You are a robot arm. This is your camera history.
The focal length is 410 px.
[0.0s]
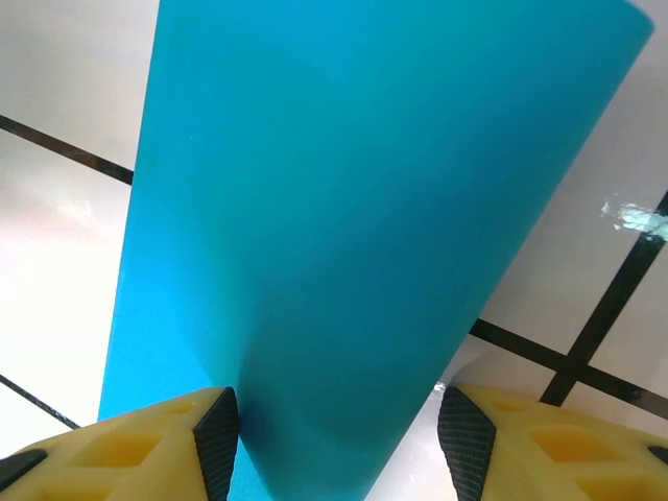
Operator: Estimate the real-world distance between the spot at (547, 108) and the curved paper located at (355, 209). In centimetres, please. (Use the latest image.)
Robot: 3.7
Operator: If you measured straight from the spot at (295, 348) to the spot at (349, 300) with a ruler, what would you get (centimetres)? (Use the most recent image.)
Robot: 1.9
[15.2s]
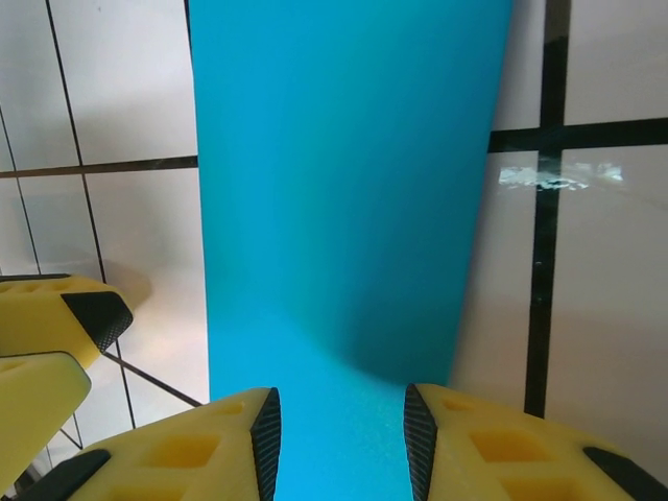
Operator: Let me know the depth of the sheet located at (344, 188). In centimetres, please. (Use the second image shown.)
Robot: 10.1
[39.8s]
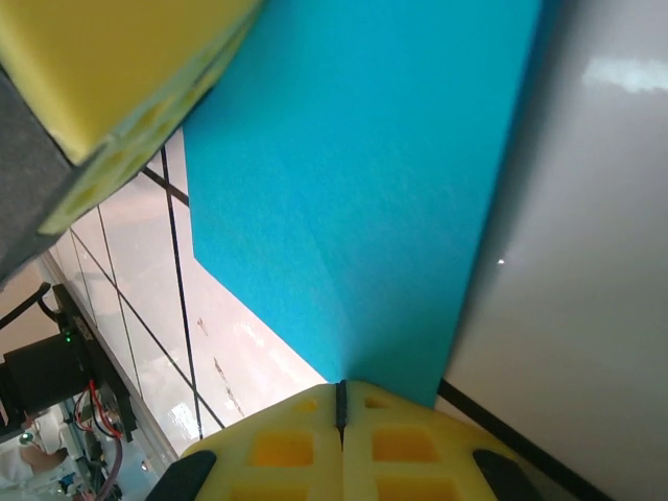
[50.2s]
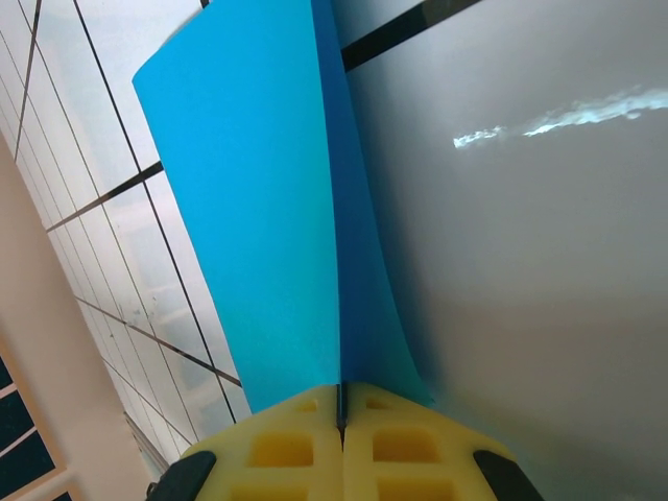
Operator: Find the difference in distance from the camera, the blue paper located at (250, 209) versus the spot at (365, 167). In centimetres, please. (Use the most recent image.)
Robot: 2.9
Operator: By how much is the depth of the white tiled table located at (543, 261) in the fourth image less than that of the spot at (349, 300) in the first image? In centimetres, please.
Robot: 2.4
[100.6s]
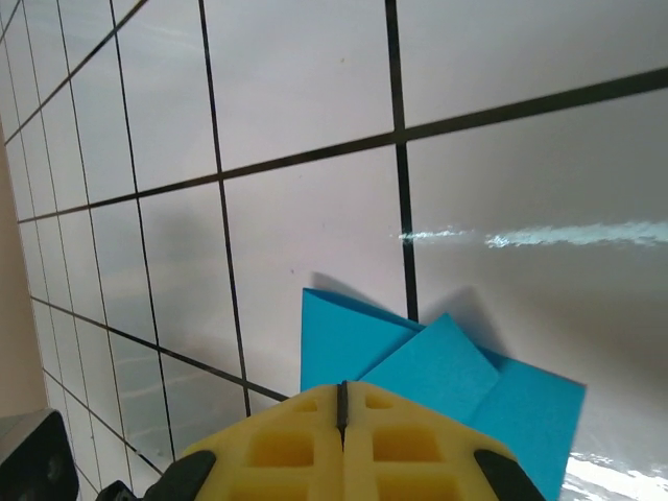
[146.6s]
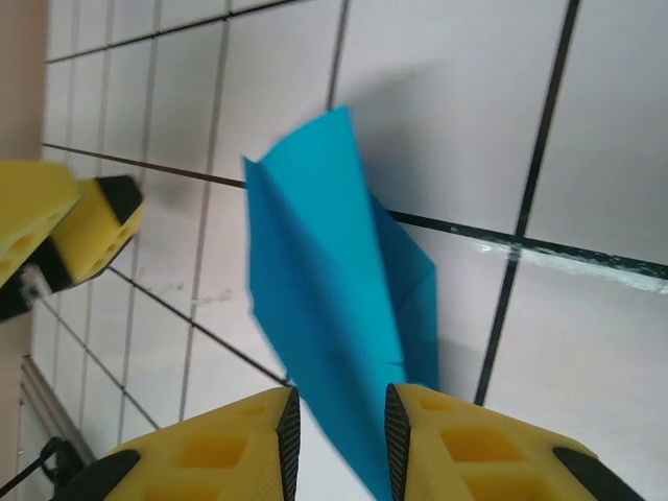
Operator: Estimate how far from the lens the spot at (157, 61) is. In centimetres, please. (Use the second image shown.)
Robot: 13.8
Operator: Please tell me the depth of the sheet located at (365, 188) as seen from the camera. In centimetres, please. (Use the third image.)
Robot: 7.2
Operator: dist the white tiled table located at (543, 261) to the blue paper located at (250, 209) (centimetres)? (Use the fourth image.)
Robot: 7.4
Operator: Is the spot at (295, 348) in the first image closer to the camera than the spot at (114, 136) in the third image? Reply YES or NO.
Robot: NO.
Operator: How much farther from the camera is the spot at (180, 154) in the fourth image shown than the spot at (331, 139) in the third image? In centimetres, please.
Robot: 6.0
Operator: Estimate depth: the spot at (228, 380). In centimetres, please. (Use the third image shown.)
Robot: 15.2
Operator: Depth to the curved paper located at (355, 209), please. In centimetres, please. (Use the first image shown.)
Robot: 8.1
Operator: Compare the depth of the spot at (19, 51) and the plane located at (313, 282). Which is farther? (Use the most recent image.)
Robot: spot at (19, 51)
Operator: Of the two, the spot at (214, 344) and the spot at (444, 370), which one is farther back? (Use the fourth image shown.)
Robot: spot at (214, 344)
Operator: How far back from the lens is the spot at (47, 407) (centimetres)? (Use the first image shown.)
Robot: 15.2
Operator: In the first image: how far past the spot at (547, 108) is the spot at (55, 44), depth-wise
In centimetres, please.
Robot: 3.9
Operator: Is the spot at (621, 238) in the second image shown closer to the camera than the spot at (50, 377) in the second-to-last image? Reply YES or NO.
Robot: YES.
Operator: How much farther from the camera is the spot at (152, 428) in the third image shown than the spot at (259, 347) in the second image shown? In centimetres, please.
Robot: 16.0
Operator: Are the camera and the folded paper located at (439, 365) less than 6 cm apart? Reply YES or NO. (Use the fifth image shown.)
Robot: NO.
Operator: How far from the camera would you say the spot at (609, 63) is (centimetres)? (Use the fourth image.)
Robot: 4.8
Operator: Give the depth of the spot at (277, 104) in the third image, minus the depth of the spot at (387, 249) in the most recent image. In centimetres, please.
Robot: -9.1
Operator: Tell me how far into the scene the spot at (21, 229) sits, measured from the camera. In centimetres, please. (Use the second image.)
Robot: 27.3
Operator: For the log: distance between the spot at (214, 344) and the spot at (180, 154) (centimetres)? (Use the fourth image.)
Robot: 9.7
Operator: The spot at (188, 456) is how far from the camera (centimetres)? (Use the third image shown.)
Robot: 6.3
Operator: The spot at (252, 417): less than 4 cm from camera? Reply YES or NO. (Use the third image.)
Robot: NO.
